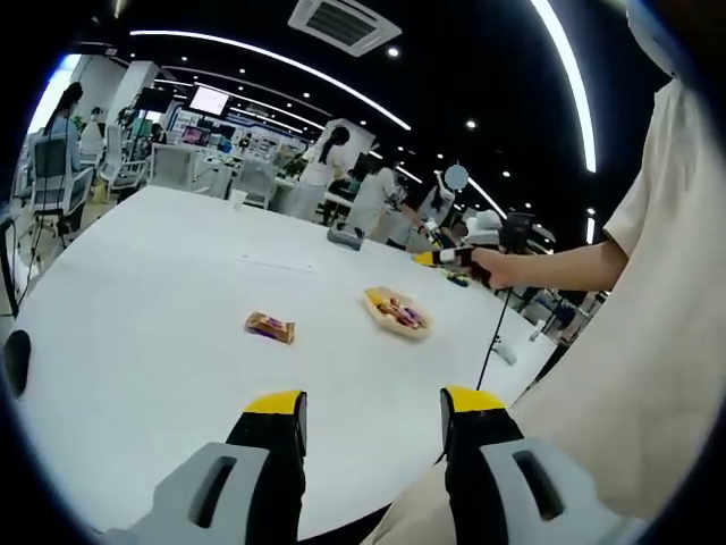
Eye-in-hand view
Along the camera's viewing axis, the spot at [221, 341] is 30 cm out.
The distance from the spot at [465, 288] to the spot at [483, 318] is 47 cm.
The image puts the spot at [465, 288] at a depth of 150 cm.
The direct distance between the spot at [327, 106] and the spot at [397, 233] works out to 481 cm.
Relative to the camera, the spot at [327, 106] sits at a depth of 459 cm.
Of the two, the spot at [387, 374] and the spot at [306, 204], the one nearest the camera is the spot at [387, 374].
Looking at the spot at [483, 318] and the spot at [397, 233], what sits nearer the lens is the spot at [483, 318].
